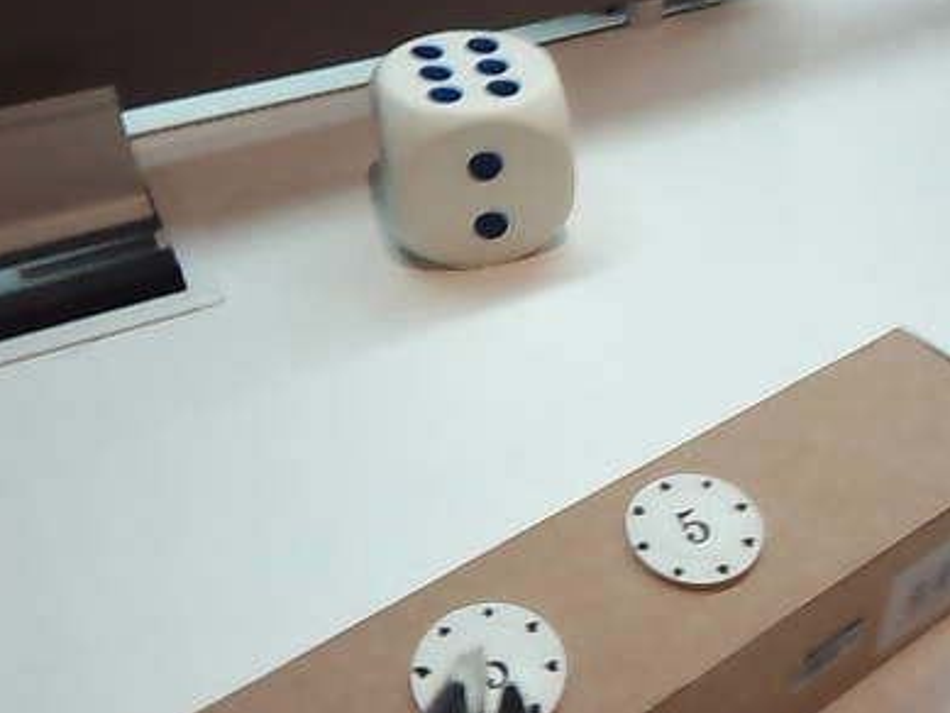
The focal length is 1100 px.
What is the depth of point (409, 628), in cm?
28.9
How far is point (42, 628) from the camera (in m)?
0.364
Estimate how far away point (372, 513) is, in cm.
40.2
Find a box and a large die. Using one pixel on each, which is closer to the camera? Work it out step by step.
Box: at (892, 472), depth ~ 33.2 cm
Large die: at (470, 101), depth ~ 47.0 cm
Depths: 33.2 < 47.0
Closer: box
